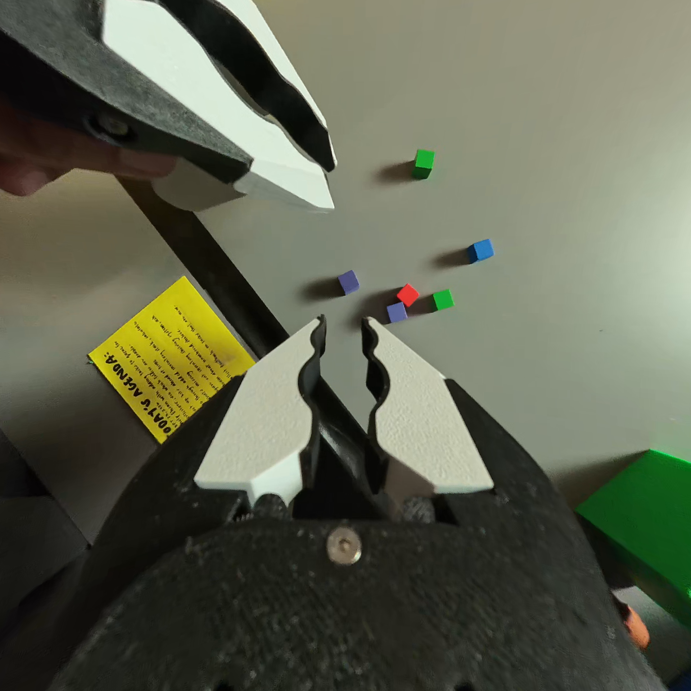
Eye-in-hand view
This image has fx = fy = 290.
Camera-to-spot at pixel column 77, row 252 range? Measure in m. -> 0.182m
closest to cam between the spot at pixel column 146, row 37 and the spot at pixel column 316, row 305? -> The spot at pixel column 146, row 37
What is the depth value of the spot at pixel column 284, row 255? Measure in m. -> 0.180m
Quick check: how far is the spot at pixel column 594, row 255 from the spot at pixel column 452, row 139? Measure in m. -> 0.112m
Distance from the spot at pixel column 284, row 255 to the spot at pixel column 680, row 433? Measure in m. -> 0.265m
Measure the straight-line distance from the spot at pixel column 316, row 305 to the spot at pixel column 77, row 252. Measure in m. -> 0.153m
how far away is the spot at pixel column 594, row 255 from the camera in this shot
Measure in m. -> 0.177m
